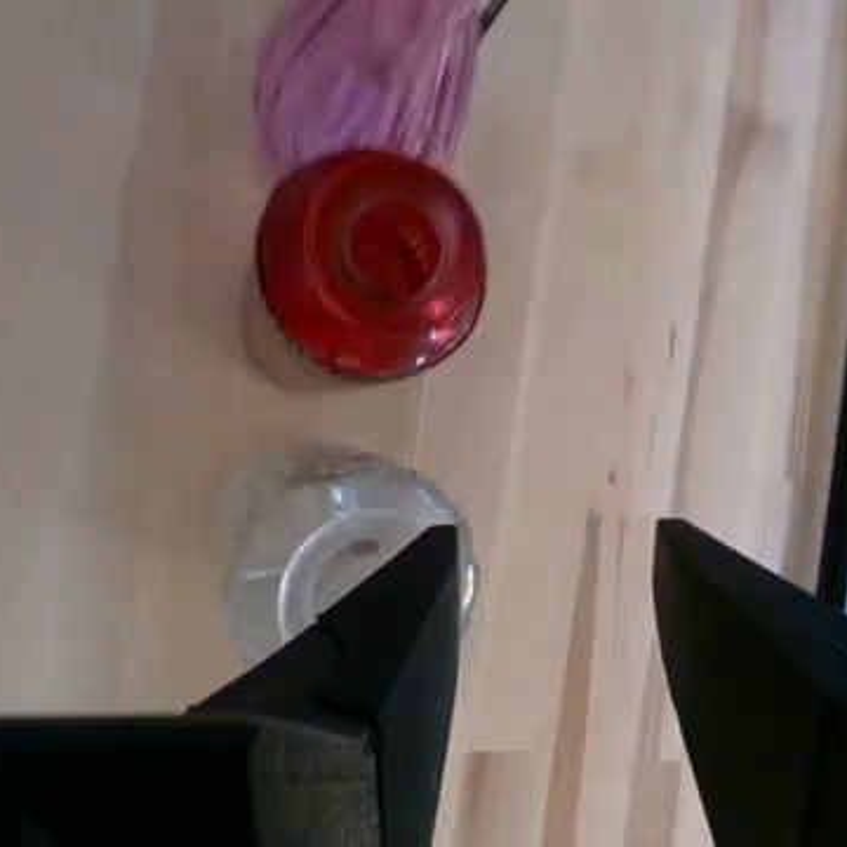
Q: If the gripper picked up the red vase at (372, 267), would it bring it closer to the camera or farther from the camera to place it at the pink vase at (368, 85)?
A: farther
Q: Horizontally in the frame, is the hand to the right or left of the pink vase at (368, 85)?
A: right
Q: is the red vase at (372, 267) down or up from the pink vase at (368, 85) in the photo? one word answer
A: down
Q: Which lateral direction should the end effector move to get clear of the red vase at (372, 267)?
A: right
